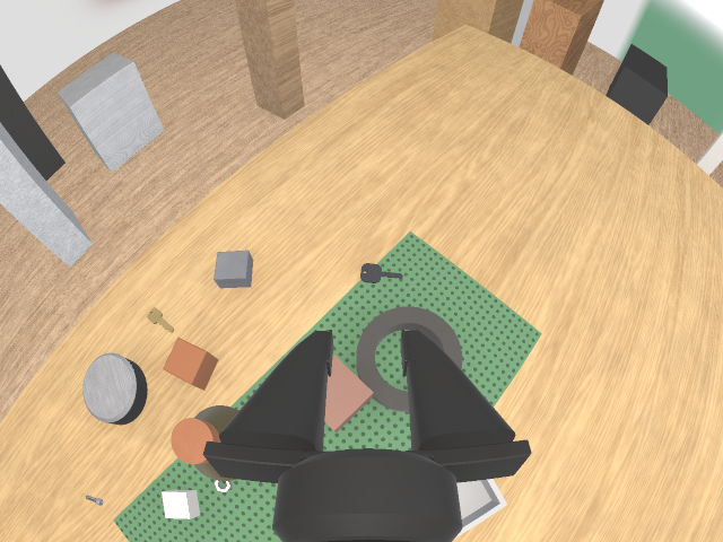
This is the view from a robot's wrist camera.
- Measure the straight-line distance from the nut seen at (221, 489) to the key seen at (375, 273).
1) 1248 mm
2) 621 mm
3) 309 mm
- 3)
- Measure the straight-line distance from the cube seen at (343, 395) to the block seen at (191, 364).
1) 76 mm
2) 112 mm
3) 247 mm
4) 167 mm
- 4)
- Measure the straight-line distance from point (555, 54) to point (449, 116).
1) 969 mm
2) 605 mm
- 1)
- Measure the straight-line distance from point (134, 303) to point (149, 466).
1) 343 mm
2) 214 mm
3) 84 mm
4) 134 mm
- 2)
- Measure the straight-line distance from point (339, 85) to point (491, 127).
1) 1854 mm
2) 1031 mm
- 1)
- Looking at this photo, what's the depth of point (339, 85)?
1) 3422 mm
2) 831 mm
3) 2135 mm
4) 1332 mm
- 3)
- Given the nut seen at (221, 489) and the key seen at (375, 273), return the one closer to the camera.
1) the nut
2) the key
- 1)
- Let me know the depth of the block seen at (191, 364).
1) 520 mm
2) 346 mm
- 2)
